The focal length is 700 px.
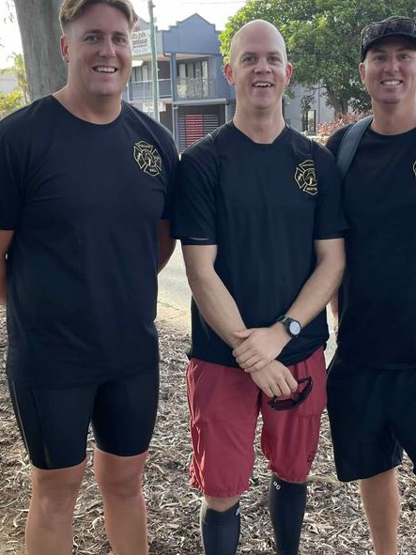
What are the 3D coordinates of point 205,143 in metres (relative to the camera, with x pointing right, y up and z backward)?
(-0.01, 0.49, -2.58)

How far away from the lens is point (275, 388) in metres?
2.45

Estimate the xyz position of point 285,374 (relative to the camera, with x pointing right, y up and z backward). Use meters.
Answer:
(0.28, -0.35, -2.47)

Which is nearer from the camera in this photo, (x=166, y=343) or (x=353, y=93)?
(x=166, y=343)

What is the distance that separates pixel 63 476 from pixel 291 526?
952mm

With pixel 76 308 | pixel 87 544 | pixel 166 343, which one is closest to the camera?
pixel 76 308

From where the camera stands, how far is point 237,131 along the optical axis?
102 inches

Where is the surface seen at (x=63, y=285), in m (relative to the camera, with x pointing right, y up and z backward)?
(-0.47, -0.03, -2.29)

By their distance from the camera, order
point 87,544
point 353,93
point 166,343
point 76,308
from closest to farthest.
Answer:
point 76,308, point 87,544, point 166,343, point 353,93

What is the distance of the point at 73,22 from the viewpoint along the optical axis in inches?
94.0

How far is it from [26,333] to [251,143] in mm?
1048

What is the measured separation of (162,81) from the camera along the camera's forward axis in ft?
147

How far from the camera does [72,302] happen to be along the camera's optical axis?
229 cm

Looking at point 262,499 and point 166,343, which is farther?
point 166,343

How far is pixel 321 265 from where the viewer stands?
2.56 metres

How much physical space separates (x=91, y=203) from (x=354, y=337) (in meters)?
1.10

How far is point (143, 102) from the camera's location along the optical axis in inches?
1709

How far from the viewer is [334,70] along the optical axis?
33.6 meters

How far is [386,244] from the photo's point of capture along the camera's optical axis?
2.51m

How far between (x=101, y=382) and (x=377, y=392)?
3.35ft

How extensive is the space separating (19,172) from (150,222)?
1.51ft

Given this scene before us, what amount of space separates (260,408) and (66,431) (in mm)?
767

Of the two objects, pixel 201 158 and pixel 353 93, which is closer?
pixel 201 158
